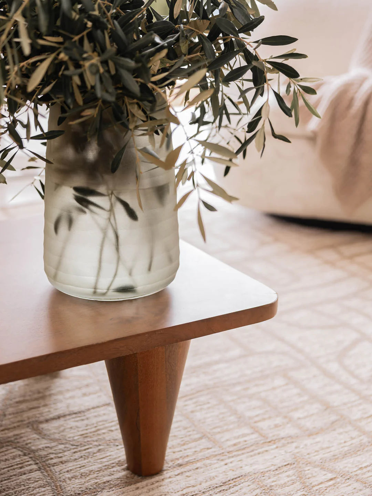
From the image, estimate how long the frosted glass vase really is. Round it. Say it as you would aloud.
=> Twenty-seven centimetres.
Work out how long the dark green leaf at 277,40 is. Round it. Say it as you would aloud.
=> Five centimetres.
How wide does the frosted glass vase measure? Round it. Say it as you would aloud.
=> Eighteen centimetres.
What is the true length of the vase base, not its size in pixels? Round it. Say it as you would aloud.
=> Sixteen centimetres.
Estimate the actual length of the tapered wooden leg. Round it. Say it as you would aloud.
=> Nineteen centimetres.
